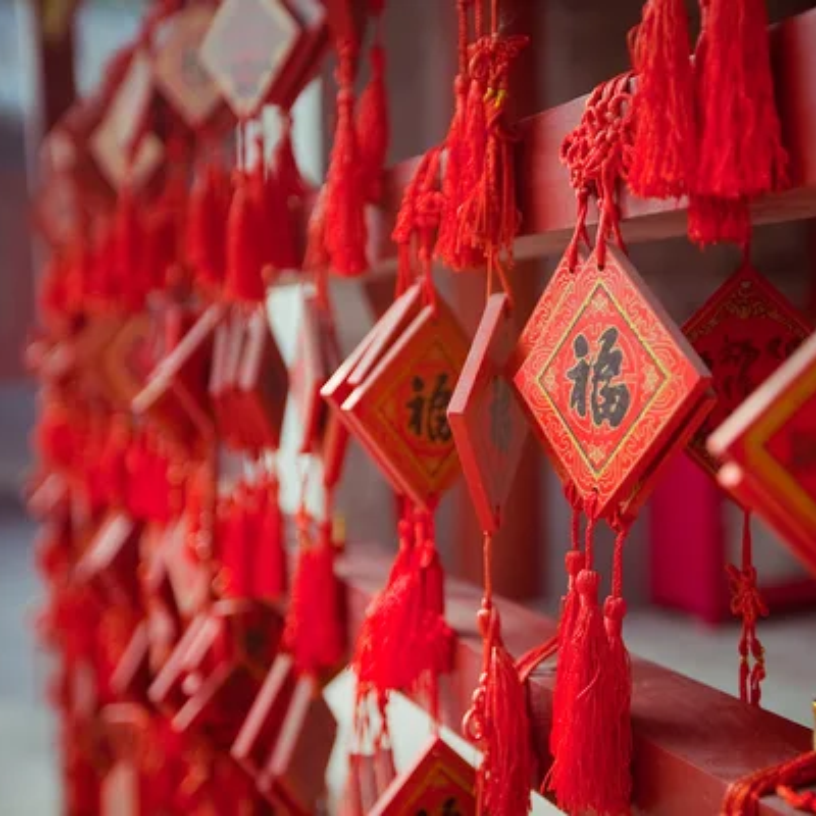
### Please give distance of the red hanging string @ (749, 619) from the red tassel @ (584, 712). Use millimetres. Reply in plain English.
The distance from the red hanging string @ (749, 619) to the red tassel @ (584, 712) is 124 millimeters.

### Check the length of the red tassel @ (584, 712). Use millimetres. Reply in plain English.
End to end, the red tassel @ (584, 712) spans about 111 millimeters.

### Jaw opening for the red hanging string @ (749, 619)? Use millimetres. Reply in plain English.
The red hanging string @ (749, 619) is roughly 16 millimeters across.

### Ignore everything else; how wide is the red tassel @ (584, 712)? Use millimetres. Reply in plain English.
Measured across, the red tassel @ (584, 712) comes to 25 millimeters.

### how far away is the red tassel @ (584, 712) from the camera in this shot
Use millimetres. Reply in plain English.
The camera sees the red tassel @ (584, 712) at a depth of 757 millimeters.

